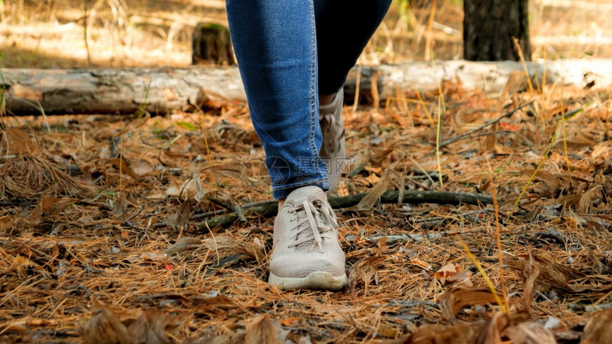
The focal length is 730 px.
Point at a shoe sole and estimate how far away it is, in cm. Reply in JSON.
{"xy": [310, 281], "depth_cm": 85.5}
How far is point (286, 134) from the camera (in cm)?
90.6
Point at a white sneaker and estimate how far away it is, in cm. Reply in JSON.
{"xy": [307, 243], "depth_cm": 90.4}
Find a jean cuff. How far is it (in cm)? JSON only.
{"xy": [292, 187], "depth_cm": 95.5}
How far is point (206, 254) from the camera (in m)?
0.94
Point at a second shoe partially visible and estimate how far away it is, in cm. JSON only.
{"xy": [333, 138], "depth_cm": 114.6}
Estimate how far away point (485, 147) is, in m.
1.41
